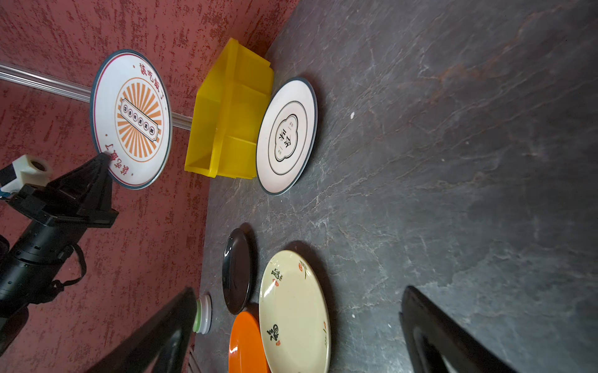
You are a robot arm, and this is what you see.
Would you say the gripper sits to the left of the white orange-sunburst plate at x=129, y=110? Reply YES or NO.
Answer:
NO
Judging by the picture, is the gripper right of the yellow plastic bin at x=235, y=89 or left of it?
Answer:
right
The white orange-sunburst plate at x=129, y=110 remains still. In the picture, must the black plate at x=237, y=268 travel down or up to get to it?
Answer:
up
The white orange-sunburst plate at x=129, y=110: which way does the black plate at x=237, y=268 have to move to get there, right or left?
Answer:
left
The yellow plastic bin at x=235, y=89 stays where it is. Does the black plate at x=237, y=268 need to move up or down in the image to get there?
Answer:
up
